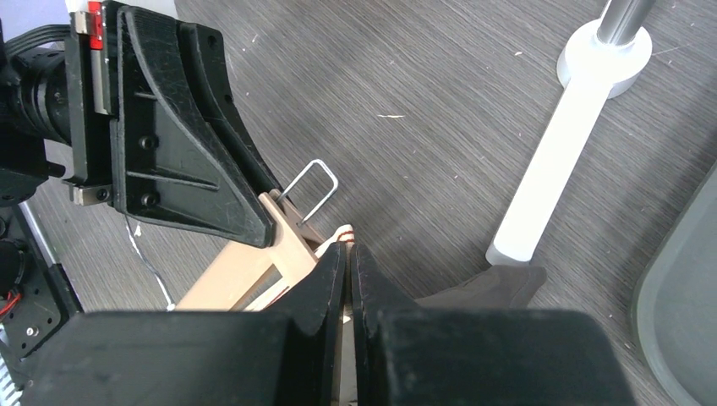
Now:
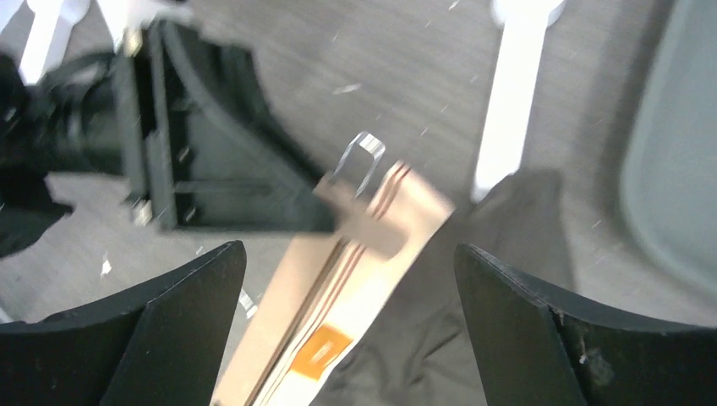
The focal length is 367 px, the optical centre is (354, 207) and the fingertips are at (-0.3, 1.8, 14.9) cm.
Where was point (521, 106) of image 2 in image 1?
[560, 173]
